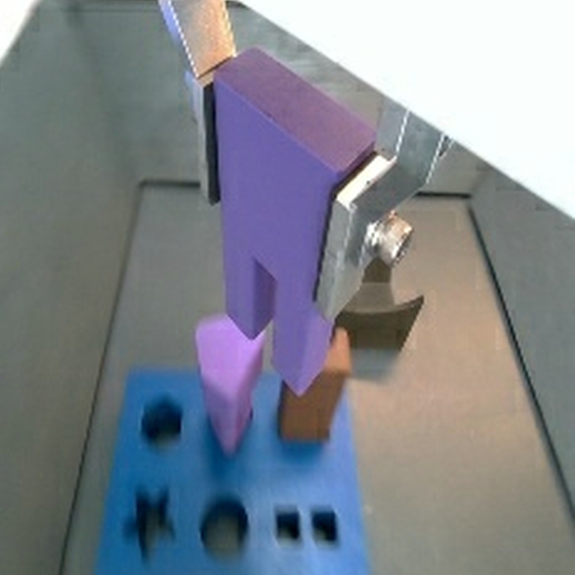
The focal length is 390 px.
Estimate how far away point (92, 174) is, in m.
0.53
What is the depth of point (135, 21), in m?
0.61
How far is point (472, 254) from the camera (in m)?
0.57
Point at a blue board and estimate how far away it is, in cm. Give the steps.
Pixel: (301, 558)
Edges: (107, 498), (360, 498)
Apparent size = 360 - 107 = 253 px
True size: about 22.8 cm
Distance = focal length * true size / apparent size = 390 * 22.8 / 253 = 35.1 cm
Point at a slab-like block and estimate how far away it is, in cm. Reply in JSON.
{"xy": [286, 147], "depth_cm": 12.0}
